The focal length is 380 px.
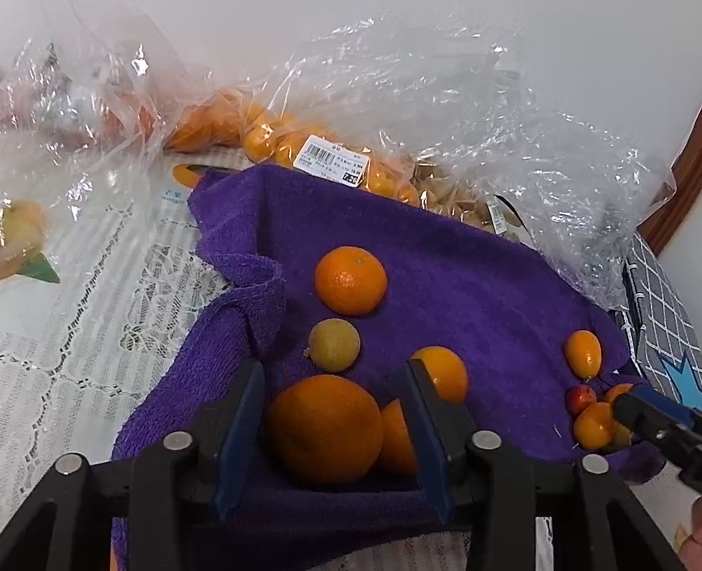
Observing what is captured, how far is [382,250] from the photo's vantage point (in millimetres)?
273

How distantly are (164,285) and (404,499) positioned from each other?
0.153 m

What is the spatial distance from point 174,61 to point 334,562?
329 millimetres

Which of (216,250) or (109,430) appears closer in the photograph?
(109,430)

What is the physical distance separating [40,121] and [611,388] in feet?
1.465

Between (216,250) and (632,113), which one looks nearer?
(216,250)

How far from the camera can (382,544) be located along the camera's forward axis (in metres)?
0.131

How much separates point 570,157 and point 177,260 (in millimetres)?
364

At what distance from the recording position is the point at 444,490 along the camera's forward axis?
0.239ft

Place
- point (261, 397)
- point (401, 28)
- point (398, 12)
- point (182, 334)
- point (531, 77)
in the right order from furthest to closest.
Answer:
point (531, 77) → point (398, 12) → point (401, 28) → point (182, 334) → point (261, 397)

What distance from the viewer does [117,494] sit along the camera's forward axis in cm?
6.3

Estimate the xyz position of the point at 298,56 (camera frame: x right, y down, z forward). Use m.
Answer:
(-0.046, -0.211, 0.302)

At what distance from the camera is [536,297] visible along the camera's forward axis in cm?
32.3

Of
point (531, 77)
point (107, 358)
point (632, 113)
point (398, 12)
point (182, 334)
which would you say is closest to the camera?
point (107, 358)

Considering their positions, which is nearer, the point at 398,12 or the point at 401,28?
the point at 401,28

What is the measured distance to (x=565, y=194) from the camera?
347 mm

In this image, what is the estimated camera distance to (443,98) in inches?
13.77

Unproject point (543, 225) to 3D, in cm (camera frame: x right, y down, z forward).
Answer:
(19.3, -5.8, 34.1)

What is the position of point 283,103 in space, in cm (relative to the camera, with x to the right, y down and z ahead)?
(-5.9, -16.2, 30.7)

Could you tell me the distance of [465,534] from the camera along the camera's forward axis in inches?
5.74

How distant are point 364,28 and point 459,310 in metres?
0.261

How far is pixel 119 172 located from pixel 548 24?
1.611 ft

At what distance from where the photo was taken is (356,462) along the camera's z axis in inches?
4.85
